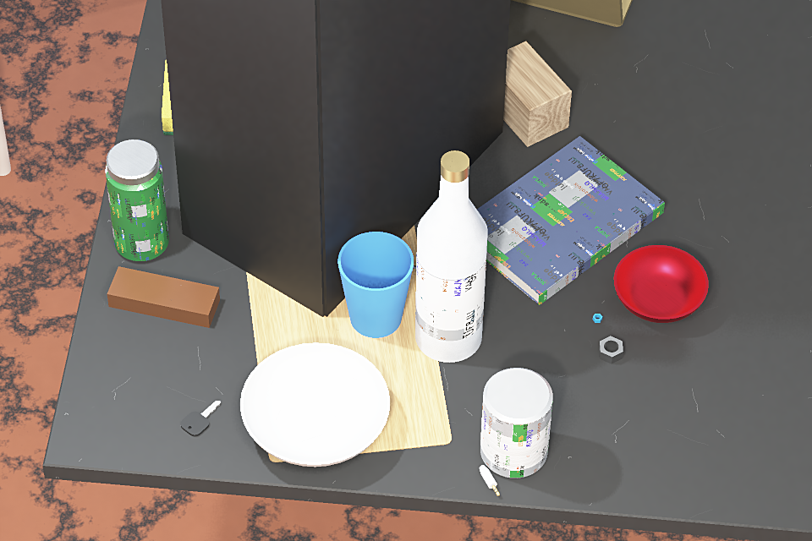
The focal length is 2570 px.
distance camera to the bowl near (661, 283): 2.96 m
distance camera to the spot at (516, 51): 3.10 m
the block near (163, 297) distance from lens: 2.92 m
depth reading for the cup near (375, 281): 2.93 m
the spot at (205, 264) depth (from camera): 2.98 m
depth reading for the spot at (597, 256): 2.98 m
